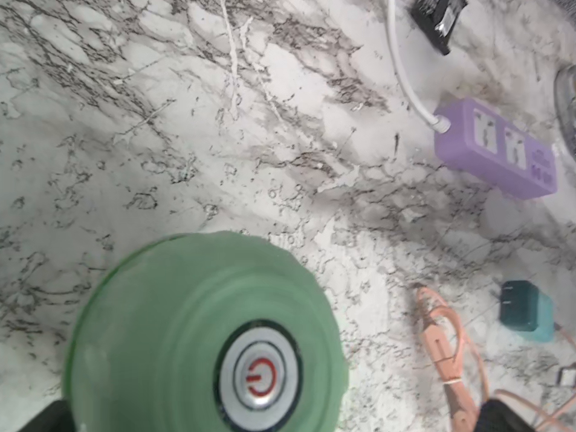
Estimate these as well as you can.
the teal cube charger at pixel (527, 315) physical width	4.7 cm
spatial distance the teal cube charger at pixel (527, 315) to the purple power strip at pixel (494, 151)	13.6 cm
